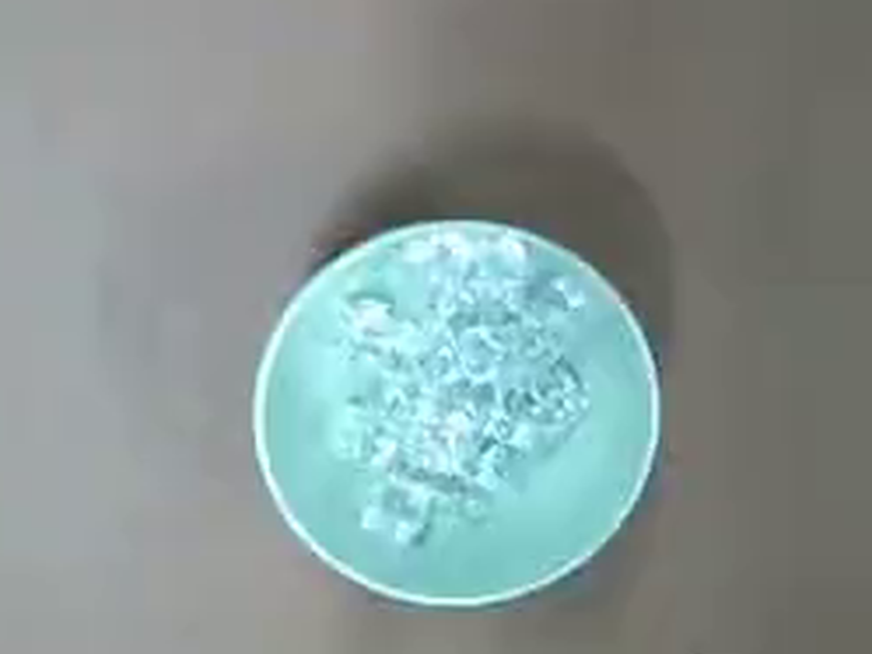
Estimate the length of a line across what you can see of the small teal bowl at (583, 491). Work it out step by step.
True size ~ 13.5 cm
Edges: (257, 414), (660, 414)
Size in the image = 660 - 257 = 403 px
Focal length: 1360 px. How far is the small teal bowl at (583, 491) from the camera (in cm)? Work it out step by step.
Distance = focal length * true size / size in the image = 1360 * 13.5 / 403 = 45.6 cm
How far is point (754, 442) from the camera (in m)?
0.505
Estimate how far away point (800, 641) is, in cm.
52.0
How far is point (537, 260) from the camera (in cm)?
46.5
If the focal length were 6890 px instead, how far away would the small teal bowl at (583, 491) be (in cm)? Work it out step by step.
Distance = focal length * true size / size in the image = 6890 * 13.5 / 403 = 230.8 cm
